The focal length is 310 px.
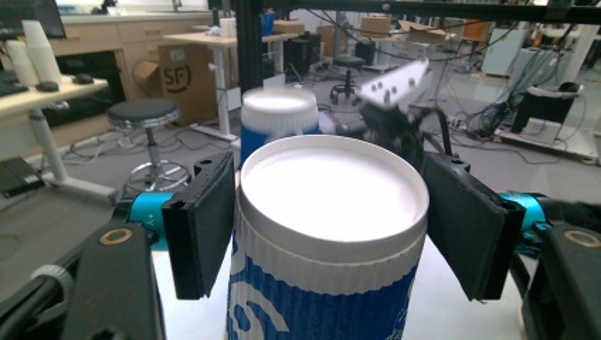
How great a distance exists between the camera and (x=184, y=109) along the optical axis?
8.226ft

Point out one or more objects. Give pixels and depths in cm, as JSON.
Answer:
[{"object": "cup", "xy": [326, 186], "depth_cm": 9.4}]

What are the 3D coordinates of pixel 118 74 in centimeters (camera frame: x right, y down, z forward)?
(-142.3, -74.0, 239.6)

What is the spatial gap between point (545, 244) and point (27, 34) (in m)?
1.73

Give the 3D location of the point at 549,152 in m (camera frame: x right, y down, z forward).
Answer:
(1.941, -0.126, 2.366)

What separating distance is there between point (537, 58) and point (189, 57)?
2.75 metres

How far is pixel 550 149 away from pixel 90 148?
3.49 meters

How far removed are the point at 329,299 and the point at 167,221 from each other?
4.3 centimetres

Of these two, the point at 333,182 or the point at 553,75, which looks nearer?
the point at 333,182

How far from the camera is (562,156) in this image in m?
2.30

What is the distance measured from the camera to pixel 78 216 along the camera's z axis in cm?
152.7

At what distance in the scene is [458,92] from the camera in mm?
3620

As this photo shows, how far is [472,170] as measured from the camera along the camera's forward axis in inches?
81.15

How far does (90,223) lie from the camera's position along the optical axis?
4.878 ft

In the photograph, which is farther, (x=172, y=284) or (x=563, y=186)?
(x=563, y=186)

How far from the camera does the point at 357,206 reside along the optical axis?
0.286ft

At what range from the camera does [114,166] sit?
1.96 m

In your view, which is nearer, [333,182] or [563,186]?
[333,182]
